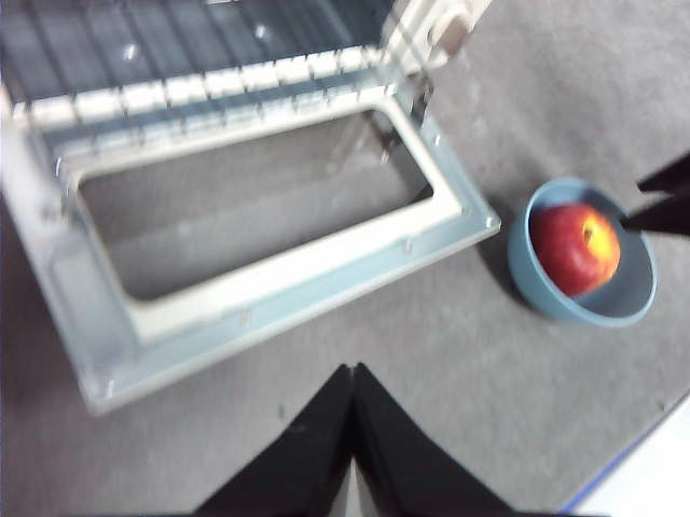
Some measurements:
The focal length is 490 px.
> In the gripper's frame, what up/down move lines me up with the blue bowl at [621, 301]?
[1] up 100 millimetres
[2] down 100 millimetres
[2] down 100 millimetres
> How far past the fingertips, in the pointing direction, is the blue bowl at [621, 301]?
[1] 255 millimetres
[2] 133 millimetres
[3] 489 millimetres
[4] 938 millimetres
[1] 255 millimetres
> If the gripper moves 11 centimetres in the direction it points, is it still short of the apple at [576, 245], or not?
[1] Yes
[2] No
[1] Yes
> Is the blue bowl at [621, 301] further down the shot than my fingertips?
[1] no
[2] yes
[1] no
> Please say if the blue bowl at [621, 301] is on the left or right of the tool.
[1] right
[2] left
[1] right
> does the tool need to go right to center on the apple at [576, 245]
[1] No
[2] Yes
[2] Yes
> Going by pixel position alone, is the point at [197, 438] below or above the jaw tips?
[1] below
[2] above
[1] below
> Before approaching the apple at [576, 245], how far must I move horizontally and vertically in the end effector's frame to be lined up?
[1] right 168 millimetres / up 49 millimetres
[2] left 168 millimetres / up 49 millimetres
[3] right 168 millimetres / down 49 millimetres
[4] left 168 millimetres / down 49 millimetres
[3] right 168 millimetres / down 49 millimetres
